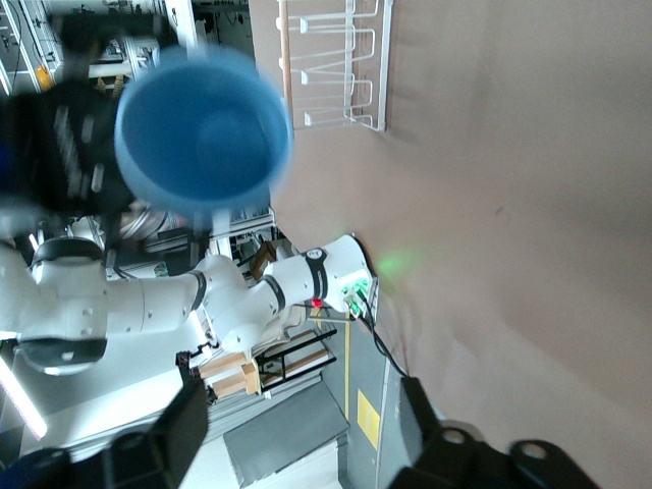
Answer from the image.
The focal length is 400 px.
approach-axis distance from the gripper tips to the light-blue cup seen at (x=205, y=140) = 10.6 centimeters
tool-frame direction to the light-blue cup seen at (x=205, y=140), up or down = Up
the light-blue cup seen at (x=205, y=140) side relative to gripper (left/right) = Left
